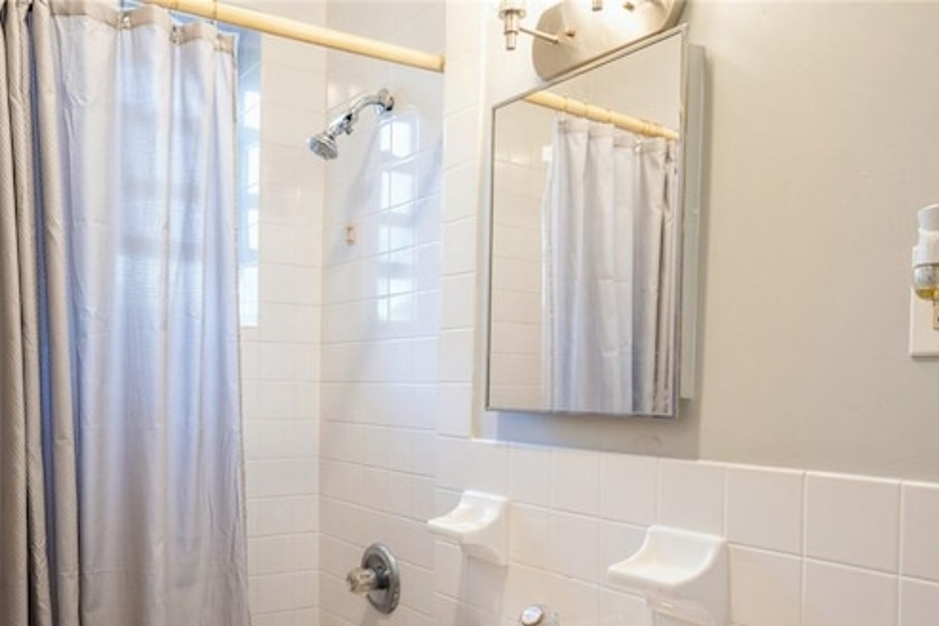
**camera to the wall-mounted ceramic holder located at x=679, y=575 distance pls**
Around 112.0cm

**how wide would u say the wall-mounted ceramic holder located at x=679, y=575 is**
Around 12.9cm

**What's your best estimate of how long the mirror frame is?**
Around 51.2cm

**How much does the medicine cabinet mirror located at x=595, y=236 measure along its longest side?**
Around 53.2cm

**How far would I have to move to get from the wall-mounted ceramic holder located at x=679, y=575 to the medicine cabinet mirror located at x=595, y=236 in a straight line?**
Around 49.9cm

